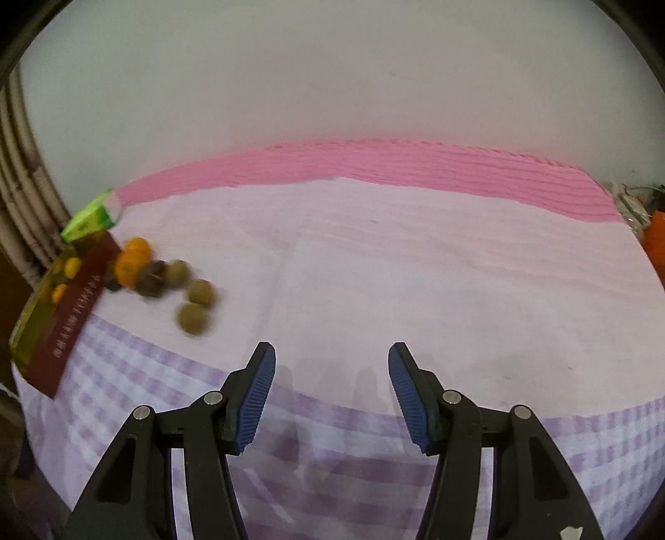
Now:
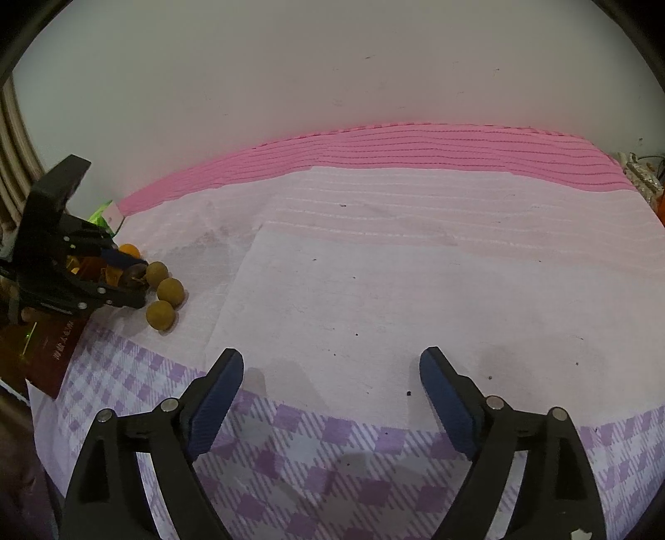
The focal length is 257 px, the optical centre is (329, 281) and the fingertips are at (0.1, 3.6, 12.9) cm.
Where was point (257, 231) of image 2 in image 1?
[285, 237]
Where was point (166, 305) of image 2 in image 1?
[198, 307]
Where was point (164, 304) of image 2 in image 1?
[197, 306]
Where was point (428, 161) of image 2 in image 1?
[446, 183]
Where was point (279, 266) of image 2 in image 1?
[311, 272]
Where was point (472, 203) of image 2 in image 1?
[487, 228]
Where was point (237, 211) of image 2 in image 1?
[261, 215]
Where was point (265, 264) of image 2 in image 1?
[296, 270]
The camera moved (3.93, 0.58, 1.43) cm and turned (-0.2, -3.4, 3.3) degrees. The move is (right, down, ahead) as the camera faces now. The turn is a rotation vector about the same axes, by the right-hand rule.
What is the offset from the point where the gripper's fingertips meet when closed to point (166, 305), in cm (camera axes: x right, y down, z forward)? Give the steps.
Same point in image 1: (198, 307)
Lens distortion: too large to triangulate
Depth ≈ 17.4 cm
Right of the camera ≈ -13.1 cm
Down from the camera ≈ 1.9 cm
From the fingertips = (right, down, depth) − fingertips = (-13.1, 1.9, 17.4) − (0.1, 3.6, 12.9) = (-13.2, -1.7, 4.5) cm
Between the fingers? no
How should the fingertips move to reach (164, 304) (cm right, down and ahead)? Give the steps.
Same point in image 1: (197, 306)
Lens distortion: too large to triangulate
Depth ≈ 17.3 cm
Right of the camera ≈ -13.1 cm
Down from the camera ≈ 1.9 cm
From the fingertips = (right, down, depth) − fingertips = (-13.1, 1.9, 17.3) − (0.1, 3.6, 12.9) = (-13.2, -1.7, 4.4) cm
Between the fingers? no
